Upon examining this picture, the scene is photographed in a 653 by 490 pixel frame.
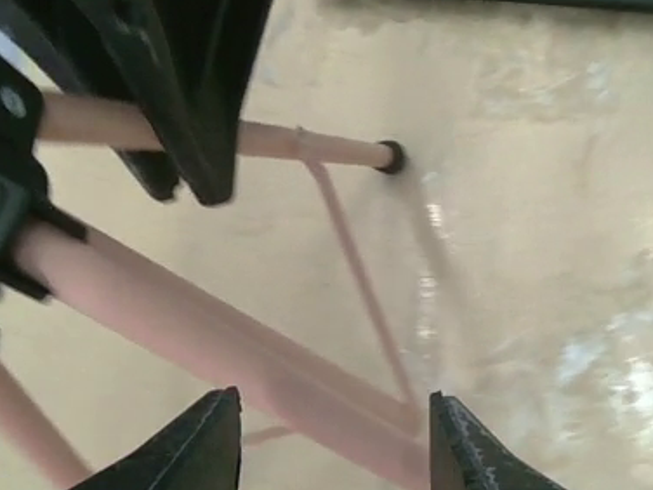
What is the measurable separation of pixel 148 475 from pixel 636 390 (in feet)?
0.99

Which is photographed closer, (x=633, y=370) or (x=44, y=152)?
(x=633, y=370)

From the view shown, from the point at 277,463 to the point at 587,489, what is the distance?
16.9cm

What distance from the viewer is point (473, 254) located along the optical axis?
412 millimetres

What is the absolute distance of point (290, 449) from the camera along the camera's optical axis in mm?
415

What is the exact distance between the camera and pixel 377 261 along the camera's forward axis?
1.429ft

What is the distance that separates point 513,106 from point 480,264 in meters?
0.10

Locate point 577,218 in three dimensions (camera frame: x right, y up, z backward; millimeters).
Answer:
(135, 14, -393)

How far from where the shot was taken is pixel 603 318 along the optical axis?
1.205ft

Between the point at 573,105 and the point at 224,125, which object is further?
the point at 573,105

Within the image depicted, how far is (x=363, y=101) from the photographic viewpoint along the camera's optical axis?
1.592ft

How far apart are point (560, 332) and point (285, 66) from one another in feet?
0.88

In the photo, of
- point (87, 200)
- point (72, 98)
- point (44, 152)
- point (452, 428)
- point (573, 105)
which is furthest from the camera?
point (44, 152)

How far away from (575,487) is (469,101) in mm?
230

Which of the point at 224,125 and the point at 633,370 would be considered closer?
the point at 224,125

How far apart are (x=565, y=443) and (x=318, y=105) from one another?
268 millimetres

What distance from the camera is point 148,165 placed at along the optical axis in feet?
0.77

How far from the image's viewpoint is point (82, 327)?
516 millimetres

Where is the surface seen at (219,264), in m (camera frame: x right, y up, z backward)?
(-0.068, -0.014, -0.485)

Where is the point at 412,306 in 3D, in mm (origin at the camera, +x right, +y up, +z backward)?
(49, -35, -415)

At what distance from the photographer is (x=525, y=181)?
415mm

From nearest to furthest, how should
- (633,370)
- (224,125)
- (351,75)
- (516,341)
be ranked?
(224,125)
(633,370)
(516,341)
(351,75)

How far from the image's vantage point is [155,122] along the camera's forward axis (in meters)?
0.22
